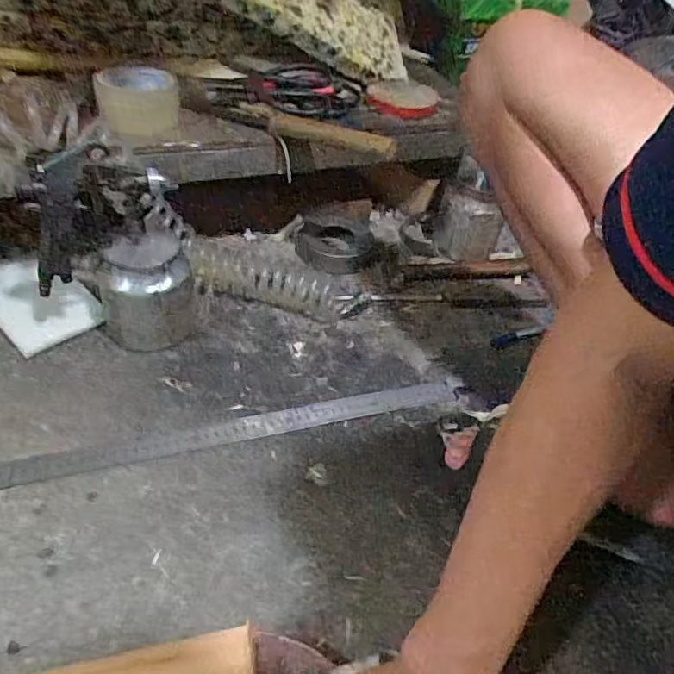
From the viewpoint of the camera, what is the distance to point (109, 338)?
654 millimetres

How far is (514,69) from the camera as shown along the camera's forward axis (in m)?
0.46

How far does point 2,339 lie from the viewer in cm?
62.2

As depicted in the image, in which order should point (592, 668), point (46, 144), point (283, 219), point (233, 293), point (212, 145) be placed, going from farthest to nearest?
1. point (283, 219)
2. point (233, 293)
3. point (212, 145)
4. point (46, 144)
5. point (592, 668)

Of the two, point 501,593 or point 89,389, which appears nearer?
point 501,593

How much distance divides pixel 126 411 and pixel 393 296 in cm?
38.4

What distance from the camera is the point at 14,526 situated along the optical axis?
18.86 inches

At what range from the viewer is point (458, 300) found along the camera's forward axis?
78.6 cm

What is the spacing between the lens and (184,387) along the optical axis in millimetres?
611

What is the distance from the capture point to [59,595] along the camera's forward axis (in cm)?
44.3

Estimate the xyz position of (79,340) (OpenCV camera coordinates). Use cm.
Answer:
(-30.2, 0.5, 64.3)

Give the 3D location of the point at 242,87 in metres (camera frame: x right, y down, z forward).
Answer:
(-0.126, -0.333, 0.730)

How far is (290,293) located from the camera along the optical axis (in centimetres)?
74.7

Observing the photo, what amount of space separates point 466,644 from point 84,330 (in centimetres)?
53.5

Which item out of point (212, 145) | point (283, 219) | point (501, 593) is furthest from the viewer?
point (283, 219)

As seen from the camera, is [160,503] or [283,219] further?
[283,219]

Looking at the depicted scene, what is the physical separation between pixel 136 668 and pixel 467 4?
1.05 metres

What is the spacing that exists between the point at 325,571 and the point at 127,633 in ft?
0.55

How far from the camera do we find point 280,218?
843 millimetres

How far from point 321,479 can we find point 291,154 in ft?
1.35

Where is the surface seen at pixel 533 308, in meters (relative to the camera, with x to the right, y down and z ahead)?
(0.281, -0.040, 0.779)

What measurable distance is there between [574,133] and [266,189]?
0.48m
